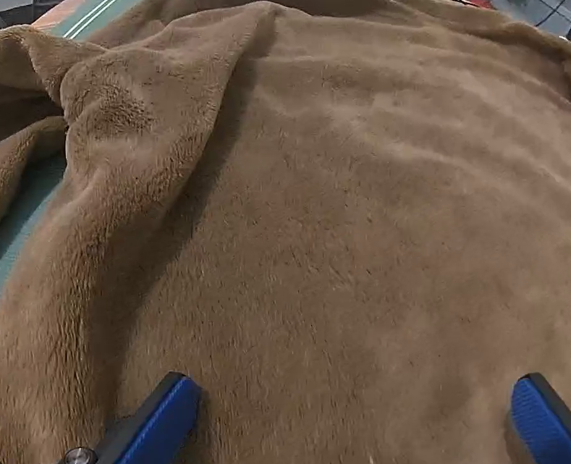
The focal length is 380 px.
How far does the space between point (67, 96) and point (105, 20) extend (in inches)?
9.15

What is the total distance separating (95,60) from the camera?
0.16m

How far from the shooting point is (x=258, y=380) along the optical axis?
0.12 m

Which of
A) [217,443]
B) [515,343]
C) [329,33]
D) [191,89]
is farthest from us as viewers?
[329,33]

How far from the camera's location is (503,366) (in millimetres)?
131

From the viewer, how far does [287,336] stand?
0.13 meters

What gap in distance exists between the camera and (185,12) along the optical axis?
25.5 cm

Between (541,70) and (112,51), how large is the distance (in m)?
0.41

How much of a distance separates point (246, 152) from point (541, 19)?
7.129 ft

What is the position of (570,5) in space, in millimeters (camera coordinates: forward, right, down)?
(1477, 1578, -1423)

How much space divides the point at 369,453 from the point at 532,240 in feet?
0.48

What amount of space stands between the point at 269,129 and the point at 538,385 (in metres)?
0.17

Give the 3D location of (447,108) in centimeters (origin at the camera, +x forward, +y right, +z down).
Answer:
(24.1, 11.0, -9.0)

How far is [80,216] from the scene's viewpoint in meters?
0.12

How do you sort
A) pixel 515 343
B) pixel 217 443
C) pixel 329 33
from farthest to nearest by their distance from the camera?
1. pixel 329 33
2. pixel 515 343
3. pixel 217 443

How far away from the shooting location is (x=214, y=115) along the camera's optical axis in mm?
176

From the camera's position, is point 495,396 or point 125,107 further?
point 125,107

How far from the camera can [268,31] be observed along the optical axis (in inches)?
10.02

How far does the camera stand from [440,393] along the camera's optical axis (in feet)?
0.40

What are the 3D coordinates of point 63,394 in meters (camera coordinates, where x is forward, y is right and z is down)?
(0.097, -0.072, 0.048)

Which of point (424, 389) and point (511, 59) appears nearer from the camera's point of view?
point (424, 389)

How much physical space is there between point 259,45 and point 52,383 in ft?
0.76

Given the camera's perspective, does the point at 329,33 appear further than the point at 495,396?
Yes
